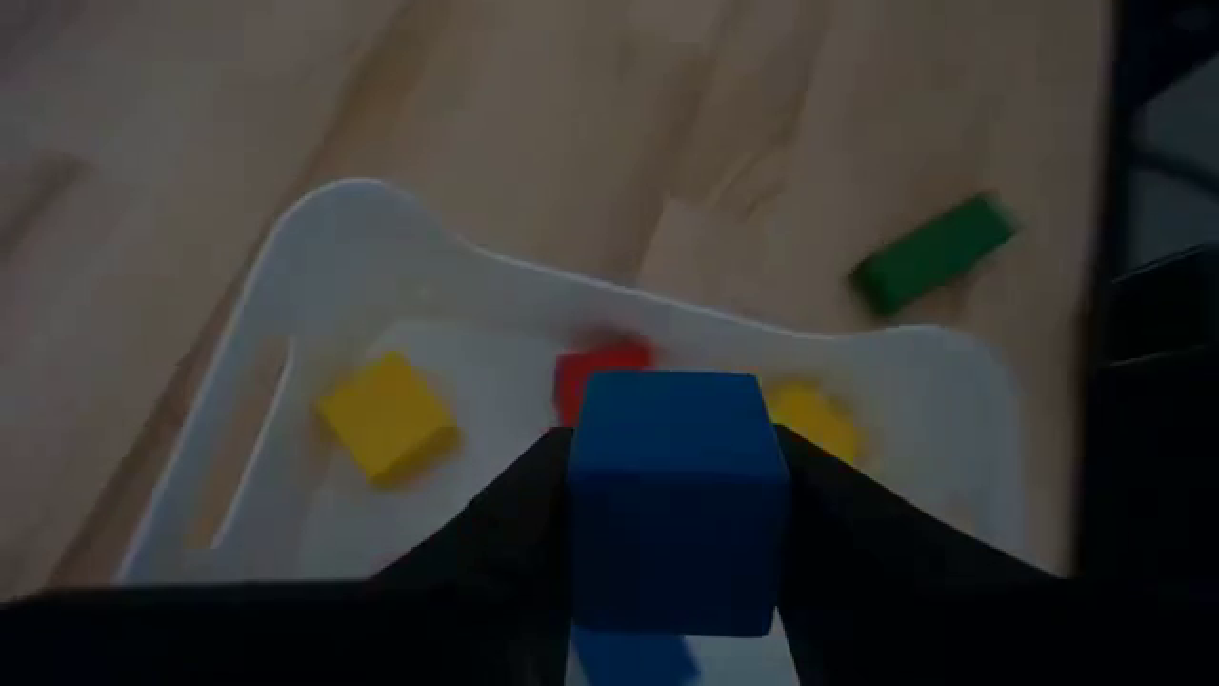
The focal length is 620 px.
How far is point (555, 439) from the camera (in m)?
0.099
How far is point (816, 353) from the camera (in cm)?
19.2
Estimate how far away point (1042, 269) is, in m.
0.281
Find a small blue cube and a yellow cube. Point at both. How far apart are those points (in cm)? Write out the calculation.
Small blue cube: pixel (679, 488), depth ≈ 7.9 cm
Yellow cube: pixel (383, 410), depth ≈ 18.9 cm
Gap in the image plane ≈ 7.9 cm
Depth gap = 18.9 - 7.9 = 11.0 cm
Distance = √(gap in the image plane² + depth gap²) = √(7.9² + 11.0²) = 13.5 cm
